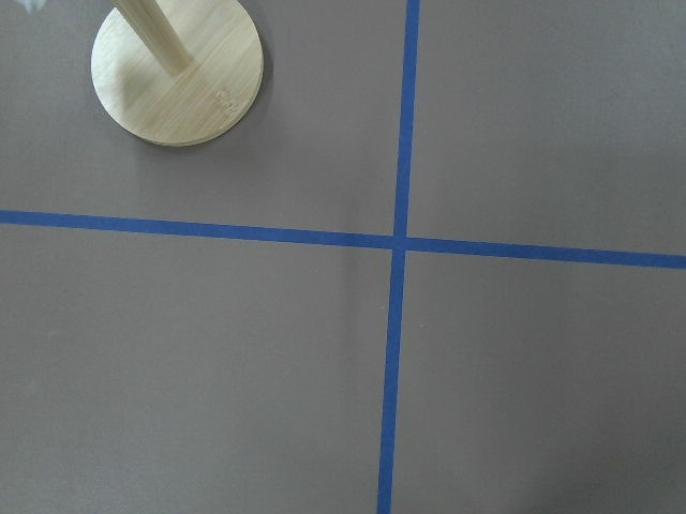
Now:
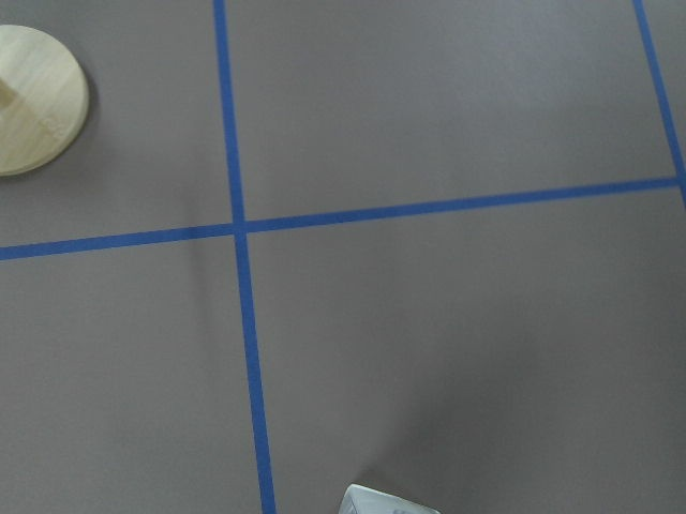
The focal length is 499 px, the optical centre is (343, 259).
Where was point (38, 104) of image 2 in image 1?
[212, 74]
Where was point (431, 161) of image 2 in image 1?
[628, 202]
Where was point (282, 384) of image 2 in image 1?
[417, 420]
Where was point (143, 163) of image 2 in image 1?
[309, 154]
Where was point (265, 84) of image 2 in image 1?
[454, 83]
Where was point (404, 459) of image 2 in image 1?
out of view
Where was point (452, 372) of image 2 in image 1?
[604, 445]
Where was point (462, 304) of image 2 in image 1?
[631, 373]
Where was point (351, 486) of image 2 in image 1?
out of view
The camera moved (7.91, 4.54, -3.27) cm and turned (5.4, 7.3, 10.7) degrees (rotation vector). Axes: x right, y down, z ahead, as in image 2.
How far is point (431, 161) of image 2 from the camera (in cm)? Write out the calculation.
In image 1: (628, 202)
Lens distortion: small
Corrected for the turn = (628, 202) rotated by (-5.4, -7.3, -10.7) degrees = (537, 208)
Disparity in x = 537 - 431 = 106 px
Pixels from centre = 537 - 343 = 194 px
Depth = (focal length * move right - pixels from centre * move ahead) / disparity = (499 * 7.91 - 194 * (-3.27)) / 106 = (3947.09 - (-634.38)) / 106 = 4581.47 / 106 = 43.2 cm
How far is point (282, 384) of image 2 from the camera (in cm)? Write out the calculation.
In image 1: (417, 420)
Lens distortion: small
Corrected for the turn = (417, 420) rotated by (-5.4, -7.3, -10.7) degrees = (388, 459)
Disparity in x = 388 - 282 = 106 px
Pixels from centre = 388 - 343 = 45 px
Depth = (focal length * move right - pixels from centre * move ahead) / disparity = (499 * 7.91 - 45 * (-3.27)) / 106 = (3947.09 - (-147.15)) / 106 = 4094.24 / 106 = 38.6 cm
